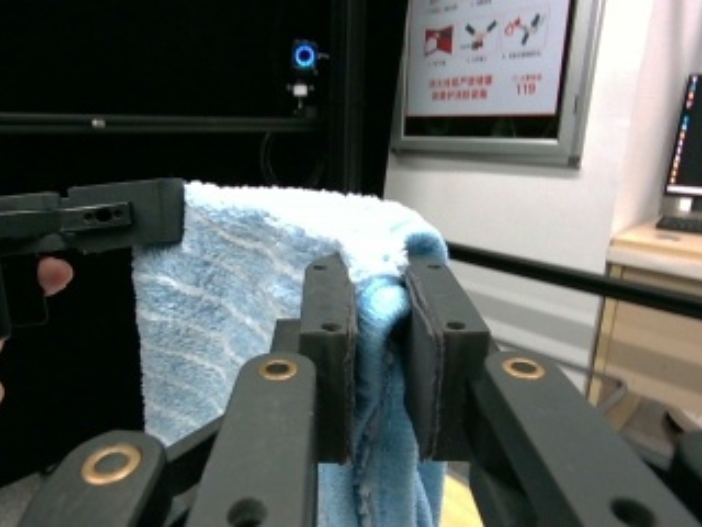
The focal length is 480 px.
Operator: I'd like the distance from the camera to the surface at (40, 27). Measure in feet.
Robot: About 3.1 feet.
Operator: Which is nearer to the camera, would you say: the surface at (661, 266) or the surface at (676, 104)?
Robot: The surface at (661, 266) is nearer the lens.
Operator: Estimate the distance from the camera to the surface at (108, 396). Measure in feet.
Robot: 4.6 feet.
Operator: What depth does the camera see the surface at (108, 282) at? Measure in feet.
Robot: Depth: 4.3 feet.
